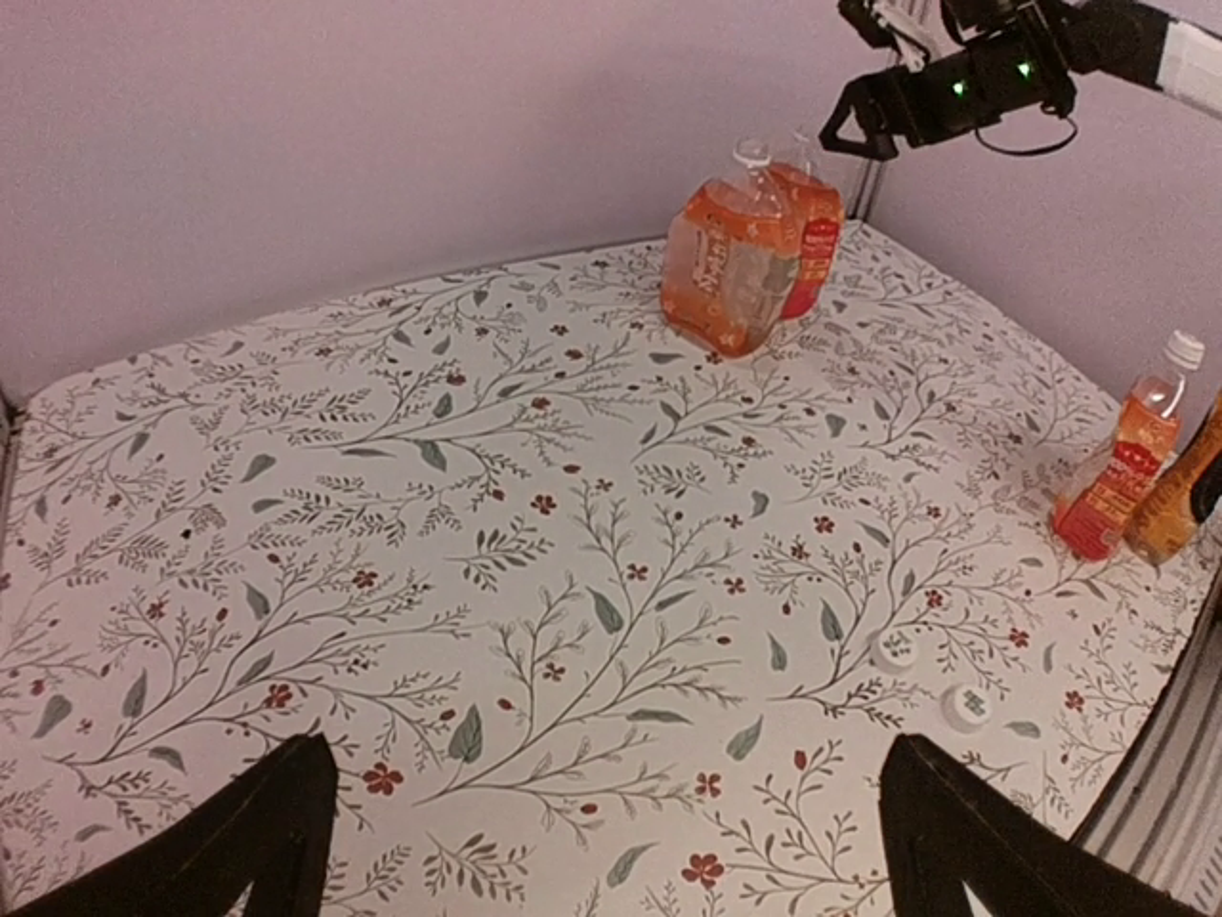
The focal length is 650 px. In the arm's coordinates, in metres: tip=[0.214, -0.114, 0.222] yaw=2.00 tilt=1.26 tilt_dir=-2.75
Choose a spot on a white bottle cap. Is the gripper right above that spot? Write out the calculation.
White bottle cap: at (965, 705)
Spot straight below the gripper: (544, 915)
Gap right in the image ≈ 0.243 m
Gap up in the image ≈ 0.103 m
Image right, in the arm's axes = (cos(yaw), sin(yaw)) = (cos(2.00), sin(2.00)) = (-0.416, 0.909)
Image up, in the arm's axes = (-sin(yaw), cos(yaw)) = (-0.909, -0.416)
Move = gap right × image right + gap up × image up = 0.243 × (-0.416, 0.909) + 0.103 × (-0.909, -0.416) = (-0.195, 0.178) m
New position = tip + move = (0.214, -0.114) + (-0.195, 0.178) = (0.019, 0.064) m
Distance to move = √((-0.195)² + 0.178²) = 0.264 m
Lined up (within 0.02 m)? 0.264 ≥ 0.02, so no
